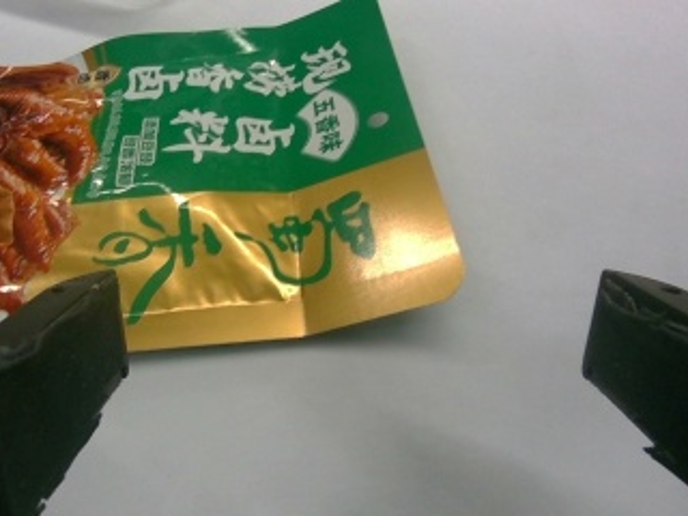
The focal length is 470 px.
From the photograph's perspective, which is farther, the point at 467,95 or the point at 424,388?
the point at 467,95

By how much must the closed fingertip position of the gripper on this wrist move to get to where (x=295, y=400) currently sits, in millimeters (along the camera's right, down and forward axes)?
(-17, 39, 34)

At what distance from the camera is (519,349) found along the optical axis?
15.8 cm

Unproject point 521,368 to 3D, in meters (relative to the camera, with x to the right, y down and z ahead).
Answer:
(0.057, 0.036, 0.154)

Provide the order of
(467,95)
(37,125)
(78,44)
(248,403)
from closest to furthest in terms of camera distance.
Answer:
(248,403), (37,125), (467,95), (78,44)

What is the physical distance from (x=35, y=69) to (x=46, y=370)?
0.220 m

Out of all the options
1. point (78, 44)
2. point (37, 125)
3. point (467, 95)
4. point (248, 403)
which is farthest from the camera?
point (78, 44)

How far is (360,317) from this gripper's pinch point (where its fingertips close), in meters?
0.037

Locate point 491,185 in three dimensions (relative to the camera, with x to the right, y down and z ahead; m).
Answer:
(0.060, -0.030, 0.197)

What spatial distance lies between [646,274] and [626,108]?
0.300 feet

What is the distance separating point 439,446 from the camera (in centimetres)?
14.1

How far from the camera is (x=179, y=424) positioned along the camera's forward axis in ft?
0.468

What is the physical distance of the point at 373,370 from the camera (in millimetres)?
152

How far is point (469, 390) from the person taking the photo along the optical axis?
0.150m

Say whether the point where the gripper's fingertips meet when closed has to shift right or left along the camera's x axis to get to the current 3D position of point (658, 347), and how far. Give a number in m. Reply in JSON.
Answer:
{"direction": "right", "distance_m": 0.046}

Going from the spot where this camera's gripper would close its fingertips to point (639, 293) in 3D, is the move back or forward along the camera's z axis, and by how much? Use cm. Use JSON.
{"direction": "back", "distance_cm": 3.3}

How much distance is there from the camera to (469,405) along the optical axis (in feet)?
0.485

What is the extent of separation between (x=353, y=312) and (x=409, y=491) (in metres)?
0.054

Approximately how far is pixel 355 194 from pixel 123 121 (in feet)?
0.345

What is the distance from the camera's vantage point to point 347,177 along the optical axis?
0.572 ft

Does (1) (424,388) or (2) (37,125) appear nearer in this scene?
(1) (424,388)

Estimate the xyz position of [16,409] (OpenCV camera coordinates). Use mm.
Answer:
(-42, 20, 57)

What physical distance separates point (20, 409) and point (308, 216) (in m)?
0.123

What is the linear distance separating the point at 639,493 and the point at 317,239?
122 millimetres

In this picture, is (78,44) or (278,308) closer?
(278,308)

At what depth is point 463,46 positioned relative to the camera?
0.251 m

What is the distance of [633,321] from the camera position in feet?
0.255
